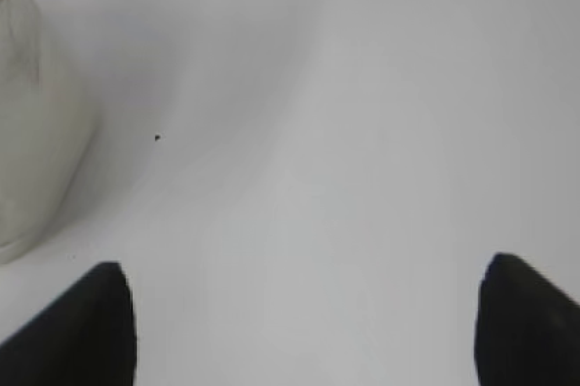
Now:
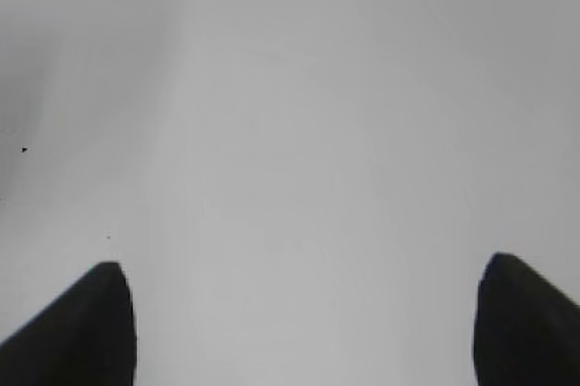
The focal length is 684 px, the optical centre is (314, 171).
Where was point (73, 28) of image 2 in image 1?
[213, 16]
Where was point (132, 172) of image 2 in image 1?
[256, 174]
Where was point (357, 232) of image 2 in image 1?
[480, 272]
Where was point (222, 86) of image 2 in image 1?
[355, 93]
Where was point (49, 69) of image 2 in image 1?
[187, 56]
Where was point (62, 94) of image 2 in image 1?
[196, 84]
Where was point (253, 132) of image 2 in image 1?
[382, 147]
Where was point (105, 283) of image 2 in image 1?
on the gripper
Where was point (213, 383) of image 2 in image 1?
out of view
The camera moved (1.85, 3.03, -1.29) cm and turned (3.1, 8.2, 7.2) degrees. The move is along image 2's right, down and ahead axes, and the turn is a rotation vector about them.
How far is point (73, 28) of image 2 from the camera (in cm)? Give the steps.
Match in image 1: (213, 16)
Lens distortion: small
Corrected for the turn = (213, 16) rotated by (-3.1, -8.2, -7.2) degrees = (95, 70)
Shift in y = 70 - 28 = 42 px
Pixels from centre = 70 - 171 = -101 px
Depth = (focal length * move down - pixels from centre * move ahead) / shift = (684 * 3.03 - (-101) * (-1.29)) / 42 = (2072.52 - 130.29) / 42 = 1942.23 / 42 = 46.2 cm
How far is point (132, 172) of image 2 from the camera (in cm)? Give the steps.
Match in image 1: (256, 174)
Lens distortion: small
Corrected for the turn = (256, 174) rotated by (-3.1, -8.2, -7.2) degrees = (159, 225)
Shift in y = 225 - 172 = 53 px
Pixels from centre = 225 - 171 = 54 px
Depth = (focal length * move down - pixels from centre * move ahead) / shift = (684 * 3.03 - 54 * (-1.29)) / 53 = (2072.52 - (-69.66)) / 53 = 2142.18 / 53 = 40.4 cm
